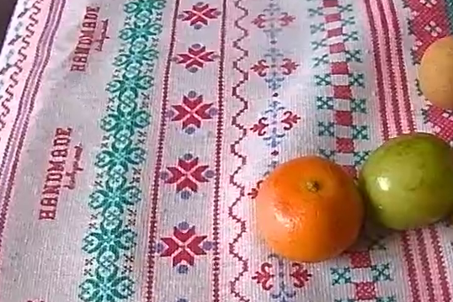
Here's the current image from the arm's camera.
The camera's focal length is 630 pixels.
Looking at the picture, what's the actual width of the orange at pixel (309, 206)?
3.3 centimeters

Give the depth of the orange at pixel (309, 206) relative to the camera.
18.5 centimeters

